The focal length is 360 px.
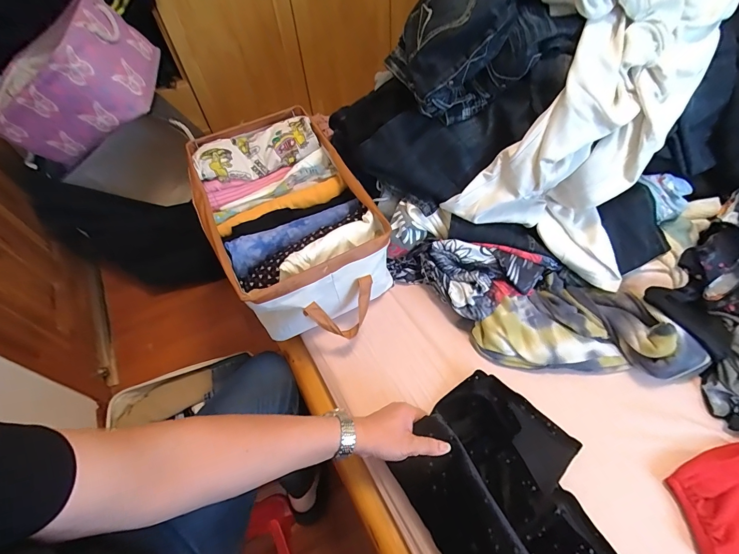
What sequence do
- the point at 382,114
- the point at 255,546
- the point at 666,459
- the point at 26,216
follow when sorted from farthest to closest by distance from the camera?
1. the point at 26,216
2. the point at 255,546
3. the point at 382,114
4. the point at 666,459

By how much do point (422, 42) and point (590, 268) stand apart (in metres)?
0.491

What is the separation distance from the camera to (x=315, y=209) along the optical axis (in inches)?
29.07

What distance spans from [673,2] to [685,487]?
689mm

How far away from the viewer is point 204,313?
4.179 feet

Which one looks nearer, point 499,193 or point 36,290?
point 499,193

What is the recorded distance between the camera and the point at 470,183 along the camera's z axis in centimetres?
64.0

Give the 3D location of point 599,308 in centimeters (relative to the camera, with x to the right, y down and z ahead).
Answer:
(40.9, 5.5, 63.3)

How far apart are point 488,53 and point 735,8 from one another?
1.270ft

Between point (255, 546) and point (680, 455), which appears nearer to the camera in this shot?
point (680, 455)

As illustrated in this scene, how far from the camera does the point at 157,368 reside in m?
1.212

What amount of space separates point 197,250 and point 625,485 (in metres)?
1.446

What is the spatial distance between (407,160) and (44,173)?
4.121 feet

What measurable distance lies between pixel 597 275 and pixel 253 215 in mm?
678

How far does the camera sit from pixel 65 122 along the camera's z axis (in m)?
1.003

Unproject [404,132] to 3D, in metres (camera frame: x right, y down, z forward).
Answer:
(0.064, -0.268, 0.663)

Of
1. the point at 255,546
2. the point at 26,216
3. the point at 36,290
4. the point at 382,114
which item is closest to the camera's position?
the point at 382,114

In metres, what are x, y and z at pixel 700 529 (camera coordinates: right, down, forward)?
(0.442, 0.338, 0.477)

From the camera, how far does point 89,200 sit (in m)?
1.248

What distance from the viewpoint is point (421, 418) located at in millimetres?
533

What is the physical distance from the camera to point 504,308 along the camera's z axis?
0.637 m

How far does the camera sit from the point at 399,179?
68.4cm
